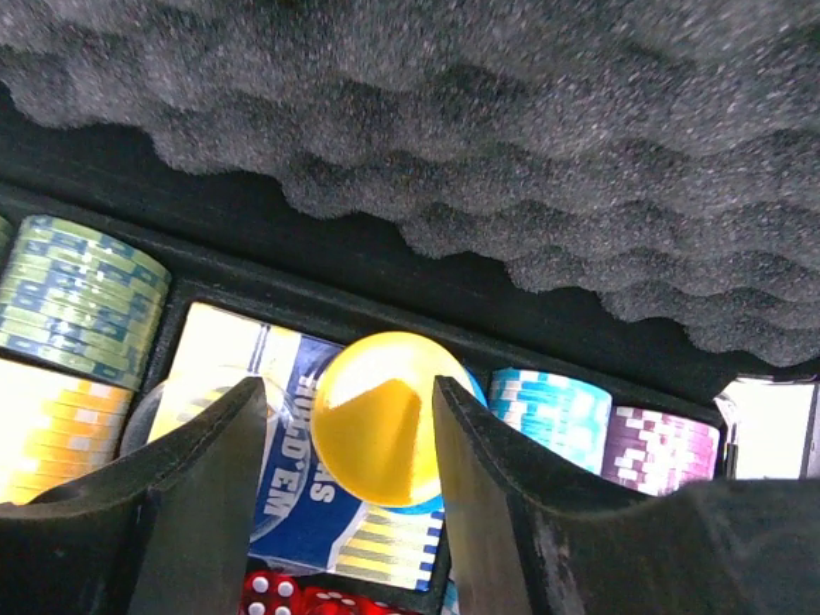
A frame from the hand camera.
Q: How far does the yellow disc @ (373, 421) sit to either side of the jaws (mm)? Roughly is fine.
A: 6 millimeters right.
